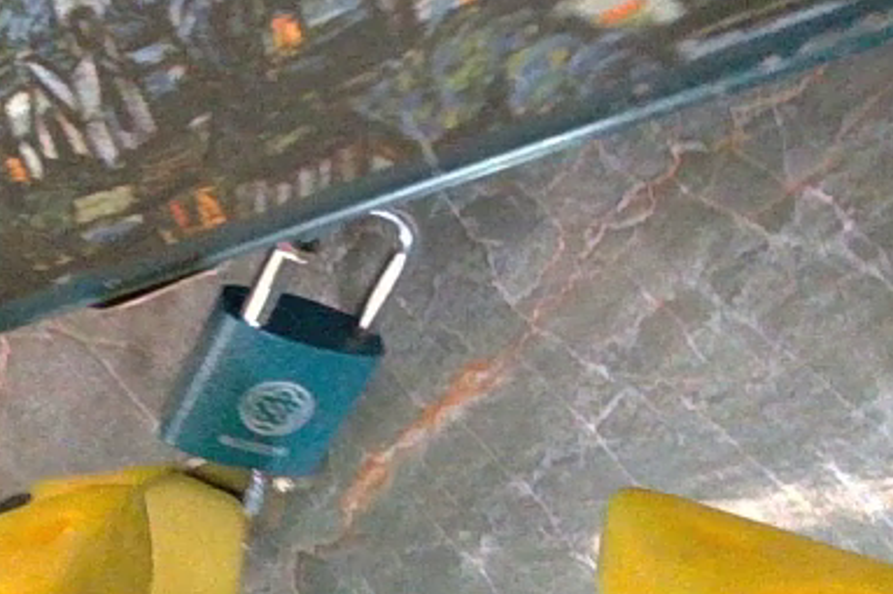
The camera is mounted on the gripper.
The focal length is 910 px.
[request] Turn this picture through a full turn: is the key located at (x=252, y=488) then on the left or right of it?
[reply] left
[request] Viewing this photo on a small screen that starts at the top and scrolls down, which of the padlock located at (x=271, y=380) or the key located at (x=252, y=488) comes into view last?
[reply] the key
